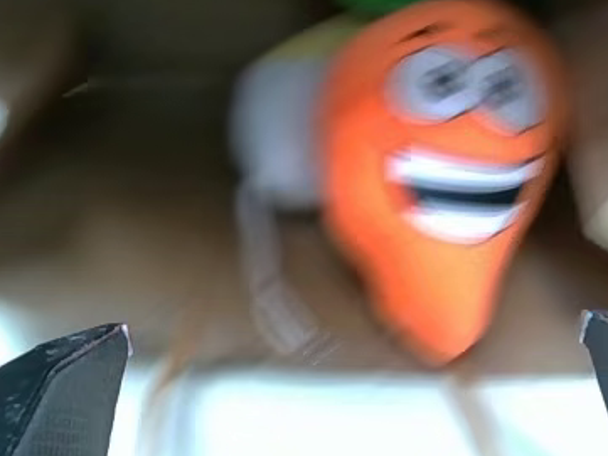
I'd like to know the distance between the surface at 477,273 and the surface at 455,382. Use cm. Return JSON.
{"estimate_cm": 3.1}
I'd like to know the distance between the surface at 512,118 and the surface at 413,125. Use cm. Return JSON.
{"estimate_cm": 2.7}
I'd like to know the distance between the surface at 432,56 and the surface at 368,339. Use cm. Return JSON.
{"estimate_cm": 8.0}
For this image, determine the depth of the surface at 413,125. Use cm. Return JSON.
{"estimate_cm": 17.7}
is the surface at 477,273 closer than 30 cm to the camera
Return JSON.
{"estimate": true}
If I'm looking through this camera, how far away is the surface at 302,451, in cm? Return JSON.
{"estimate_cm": 17.1}
